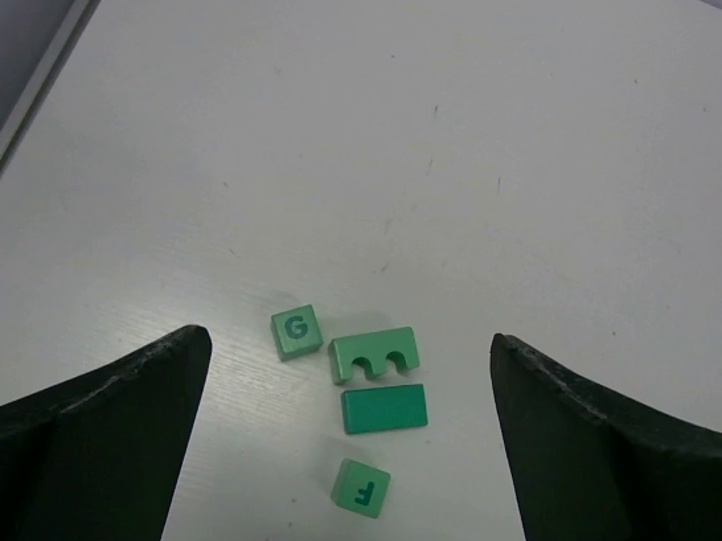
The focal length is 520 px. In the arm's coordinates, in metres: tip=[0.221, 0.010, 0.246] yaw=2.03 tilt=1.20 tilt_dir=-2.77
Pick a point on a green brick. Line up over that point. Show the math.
Green brick: at (360, 490)
Where the gripper would land: (288, 406)
Gap right in the image: about 0.047 m
Gap up in the image: about -0.054 m
Image right, in the arm's axes = (cos(yaw), sin(yaw)) = (cos(2.03), sin(2.03)) = (-0.443, 0.896)
Image up, in the arm's axes = (-sin(yaw), cos(yaw)) = (-0.896, -0.443)
Move = gap right * image right + gap up * image up = 0.047 * (-0.443, 0.896) + (-0.054) * (-0.896, -0.443) = (0.028, 0.066) m
Goal = tip + move = (0.221, 0.010) + (0.028, 0.066) = (0.249, 0.076) m
Length of the move = sqrt(0.028^2 + 0.066^2) = 0.072 m
Lined up already (within 0.02 m)? 0.072 >= 0.02, so no
